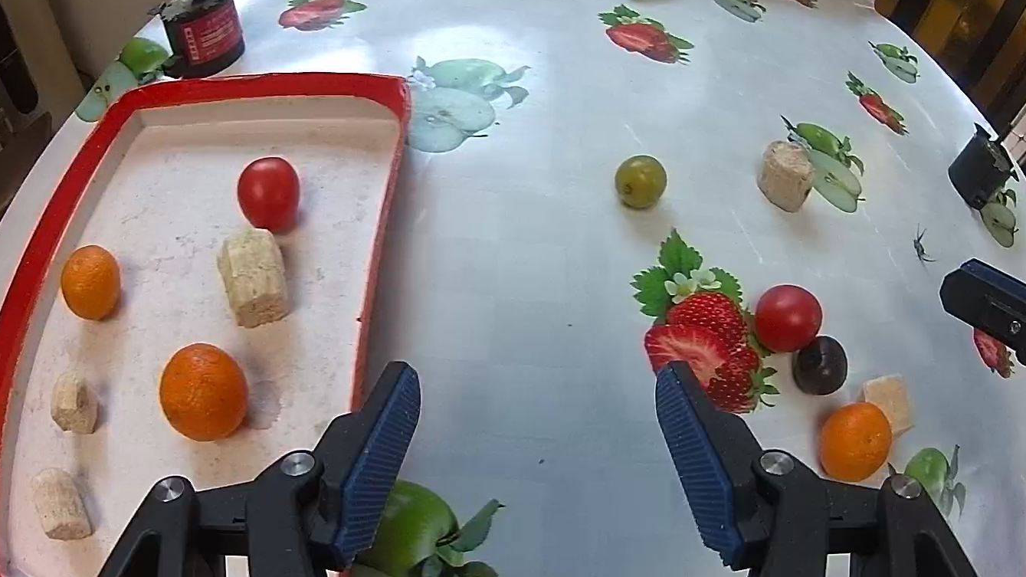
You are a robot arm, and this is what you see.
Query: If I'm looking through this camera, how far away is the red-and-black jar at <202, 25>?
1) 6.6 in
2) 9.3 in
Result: 2
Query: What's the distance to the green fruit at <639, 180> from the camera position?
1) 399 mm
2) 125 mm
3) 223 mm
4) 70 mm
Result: 3
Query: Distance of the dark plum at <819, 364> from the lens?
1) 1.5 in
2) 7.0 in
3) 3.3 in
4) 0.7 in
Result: 2
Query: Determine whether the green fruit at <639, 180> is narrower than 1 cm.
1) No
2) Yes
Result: 1
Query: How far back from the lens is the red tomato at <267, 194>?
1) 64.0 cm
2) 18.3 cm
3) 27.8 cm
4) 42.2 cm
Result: 2
